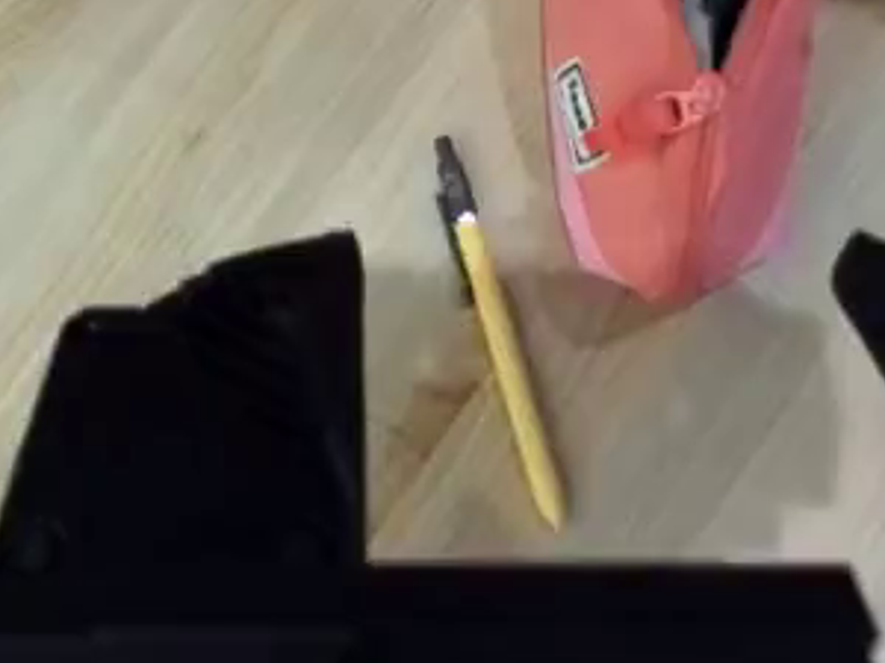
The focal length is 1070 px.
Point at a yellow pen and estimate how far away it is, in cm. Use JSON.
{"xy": [455, 184], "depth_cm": 40.5}
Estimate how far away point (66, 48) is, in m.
0.440
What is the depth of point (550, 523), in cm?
38.1
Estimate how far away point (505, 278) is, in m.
0.402
